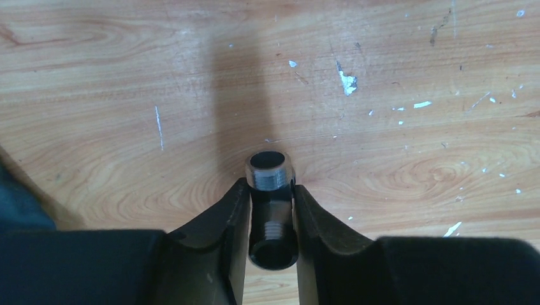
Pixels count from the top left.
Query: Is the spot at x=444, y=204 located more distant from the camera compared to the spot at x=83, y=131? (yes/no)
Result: yes
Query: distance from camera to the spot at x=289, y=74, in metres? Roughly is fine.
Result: 0.13 m
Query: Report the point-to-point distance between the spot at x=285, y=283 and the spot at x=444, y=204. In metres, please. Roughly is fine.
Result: 0.12 m
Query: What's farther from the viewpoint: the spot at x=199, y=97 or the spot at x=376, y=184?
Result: the spot at x=376, y=184
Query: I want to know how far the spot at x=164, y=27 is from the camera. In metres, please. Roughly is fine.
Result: 0.11 m
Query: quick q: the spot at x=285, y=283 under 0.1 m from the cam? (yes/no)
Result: no
